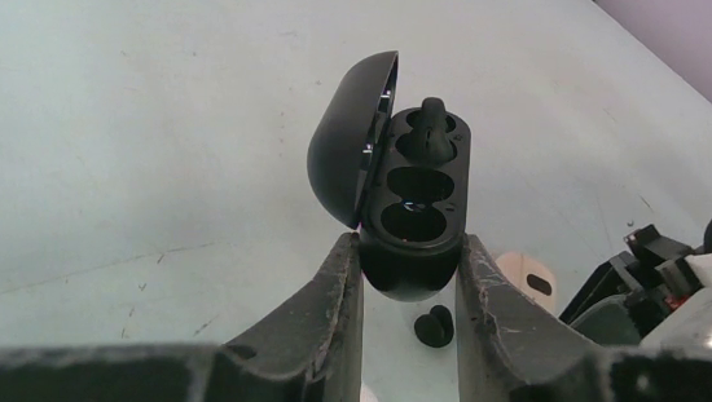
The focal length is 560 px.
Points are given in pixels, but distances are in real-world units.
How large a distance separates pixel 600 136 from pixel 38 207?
487 mm

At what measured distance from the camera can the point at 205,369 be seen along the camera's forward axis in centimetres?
4.1

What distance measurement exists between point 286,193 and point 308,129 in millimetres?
72

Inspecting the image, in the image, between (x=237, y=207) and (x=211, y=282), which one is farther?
(x=237, y=207)

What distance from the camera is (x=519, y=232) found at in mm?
413

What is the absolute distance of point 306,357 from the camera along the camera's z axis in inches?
2.93

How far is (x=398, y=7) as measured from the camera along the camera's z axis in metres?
0.61

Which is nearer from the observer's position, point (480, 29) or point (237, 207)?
point (237, 207)

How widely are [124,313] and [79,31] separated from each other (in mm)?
243

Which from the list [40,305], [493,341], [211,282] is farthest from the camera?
[211,282]

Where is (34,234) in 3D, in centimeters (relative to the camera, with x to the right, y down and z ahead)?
(-16.3, 1.7, 30.6)

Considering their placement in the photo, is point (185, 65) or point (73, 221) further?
point (185, 65)

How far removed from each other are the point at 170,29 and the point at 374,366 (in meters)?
0.32

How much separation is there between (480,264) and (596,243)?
1.165 feet

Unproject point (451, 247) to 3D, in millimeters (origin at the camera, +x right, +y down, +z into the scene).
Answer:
(21, 10, 120)

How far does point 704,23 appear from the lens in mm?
743

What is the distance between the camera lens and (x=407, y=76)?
0.52 m

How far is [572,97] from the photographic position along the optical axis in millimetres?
594

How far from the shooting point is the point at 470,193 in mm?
429

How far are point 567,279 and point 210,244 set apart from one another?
0.808ft

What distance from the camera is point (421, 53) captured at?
55.8 cm

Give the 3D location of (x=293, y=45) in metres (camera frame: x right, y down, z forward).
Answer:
(-0.054, -0.138, 0.498)

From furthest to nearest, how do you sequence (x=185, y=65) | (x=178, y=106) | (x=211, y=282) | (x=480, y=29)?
(x=480, y=29)
(x=185, y=65)
(x=178, y=106)
(x=211, y=282)
